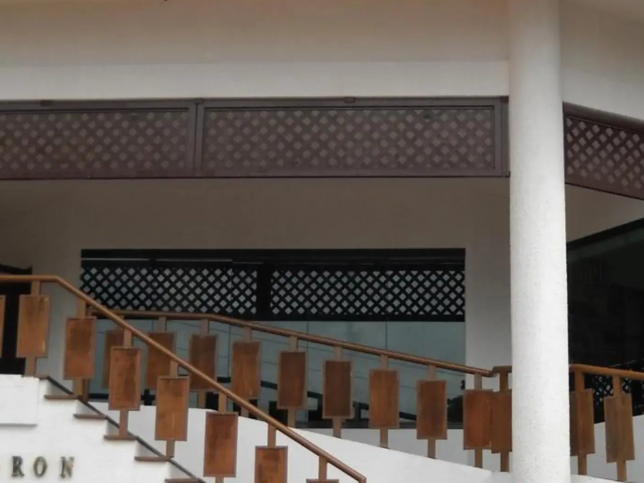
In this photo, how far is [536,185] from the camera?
1095 cm

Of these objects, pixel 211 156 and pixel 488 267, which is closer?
pixel 211 156

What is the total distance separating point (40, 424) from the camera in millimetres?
11034

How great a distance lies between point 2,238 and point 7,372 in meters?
1.59

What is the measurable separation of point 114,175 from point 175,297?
338 cm

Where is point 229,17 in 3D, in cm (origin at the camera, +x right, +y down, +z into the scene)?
(-75, -181, 1196)

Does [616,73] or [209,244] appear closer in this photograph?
[616,73]

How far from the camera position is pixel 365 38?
38.7ft

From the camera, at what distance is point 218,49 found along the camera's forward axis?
469 inches

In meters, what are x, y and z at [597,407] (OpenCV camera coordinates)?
(2.52, 1.52, 13.41)

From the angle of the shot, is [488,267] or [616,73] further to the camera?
[488,267]

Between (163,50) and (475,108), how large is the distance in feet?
8.45

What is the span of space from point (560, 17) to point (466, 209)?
3.40 m

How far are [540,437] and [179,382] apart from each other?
2739 mm

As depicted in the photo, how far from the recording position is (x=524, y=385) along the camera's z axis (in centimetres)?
1076

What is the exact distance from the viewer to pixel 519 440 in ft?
35.4

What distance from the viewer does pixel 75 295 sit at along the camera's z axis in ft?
40.8

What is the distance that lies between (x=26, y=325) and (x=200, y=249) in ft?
12.1

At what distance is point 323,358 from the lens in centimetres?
1430

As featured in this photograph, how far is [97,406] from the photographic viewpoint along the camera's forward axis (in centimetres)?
1147

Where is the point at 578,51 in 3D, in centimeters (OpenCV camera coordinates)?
(206, -152, 1169)
